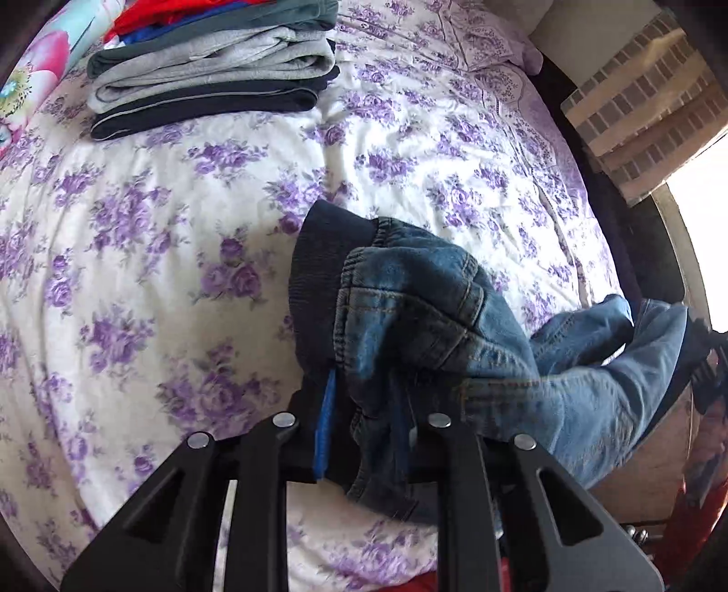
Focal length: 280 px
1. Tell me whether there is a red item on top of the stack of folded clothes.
Yes, there is a red item at the top of the stack.
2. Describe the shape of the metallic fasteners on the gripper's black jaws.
round
3. Between the bed located at column 159, row 227 and the spot at column 577, row 147, what's the distance? Report lengths in metres. Tell me briefly.
~0.775 m
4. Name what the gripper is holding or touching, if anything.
a blue denim garment
